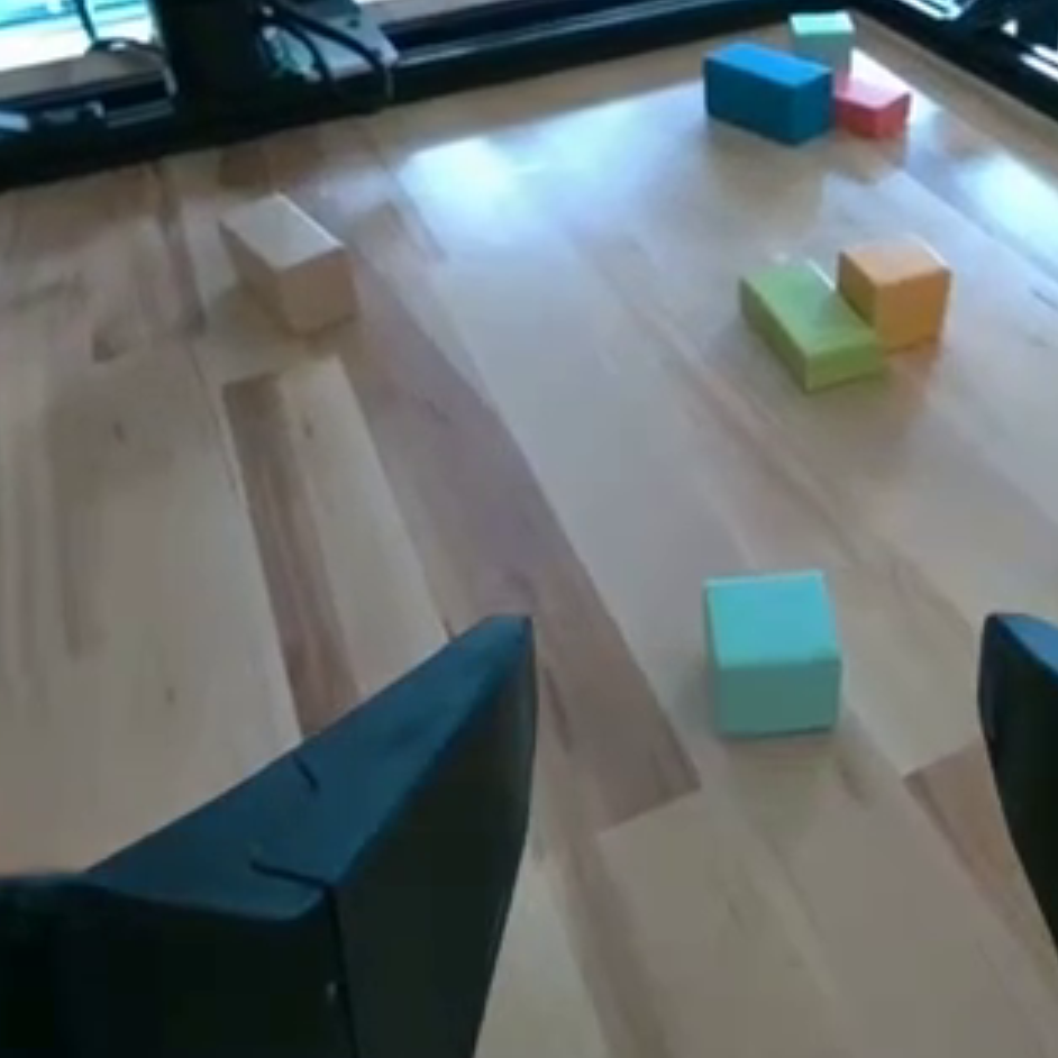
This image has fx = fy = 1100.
Query: Viewed upside down, would the teal cube at (x=773, y=648) look lower in the photo than the green block at (x=813, y=331)?
Result: no
Query: Cutting a taut straight cable from the camera to each object, which object, the teal cube at (x=773, y=648) or the pale wooden block at (x=288, y=264), gets the shorter cable?
Result: the teal cube
Query: Because of the pale wooden block at (x=288, y=264), which side of the frame is the safe lane, left or right?
Result: right
Query: To centre the green block at (x=813, y=331) by extending the frame, which side should I extend, left or right?
Result: right
Query: Would the centre of the photo get closer to the pale wooden block at (x=288, y=264) if the pale wooden block at (x=288, y=264) were nudged slightly rightward?
Result: yes
